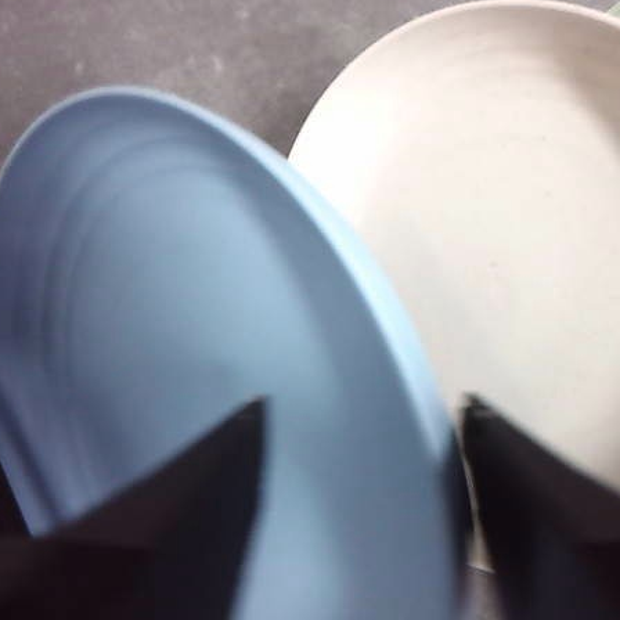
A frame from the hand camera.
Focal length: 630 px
If each half of the frame held a separate inventory, which half's inventory, left or right, would contain the blue plate @ 168,277? left
Would someone who claims the blue plate @ 168,277 lies left of the image centre be mistaken? no
